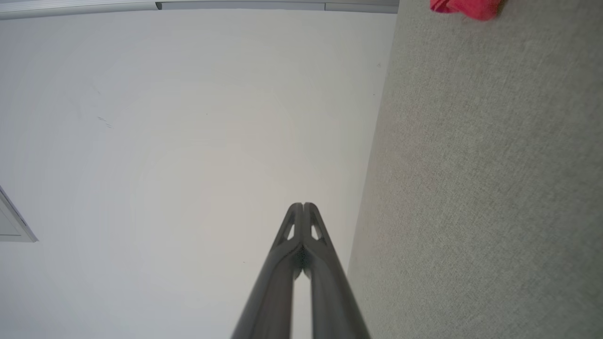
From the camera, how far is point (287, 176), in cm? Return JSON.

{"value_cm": 64.2}

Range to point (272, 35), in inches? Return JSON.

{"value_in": 19.8}

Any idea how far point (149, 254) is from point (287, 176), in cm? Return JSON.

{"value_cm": 51.4}

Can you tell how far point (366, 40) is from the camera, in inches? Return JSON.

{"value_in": 20.0}

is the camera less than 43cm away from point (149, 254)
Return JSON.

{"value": false}

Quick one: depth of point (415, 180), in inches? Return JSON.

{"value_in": 9.2}

